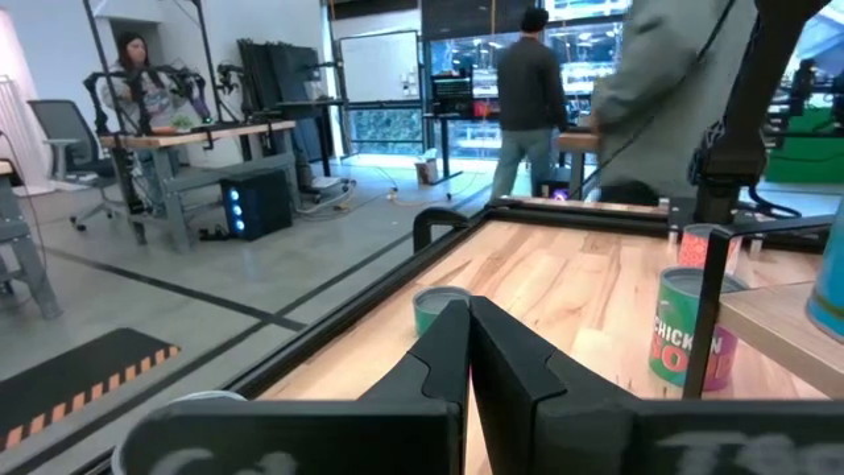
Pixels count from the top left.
If the green can at pixel [681, 279] were picked up and set down right beside the small teal can at pixel [824, 305], would it have moved mostly away from the camera or toward the camera? Answer: Toward the camera
Would a gripper nudging the green can at pixel [681, 279] straight to the image's vertical midline push it right or left? Answer: Left
If a flash went off at the camera, which object would its light reach first, the small teal can at pixel [824, 305] or the green can at pixel [681, 279]? Answer: The small teal can
Of the two sideways gaps around the small teal can at pixel [824, 305], is the gap to the left border the smaller one? Answer: No
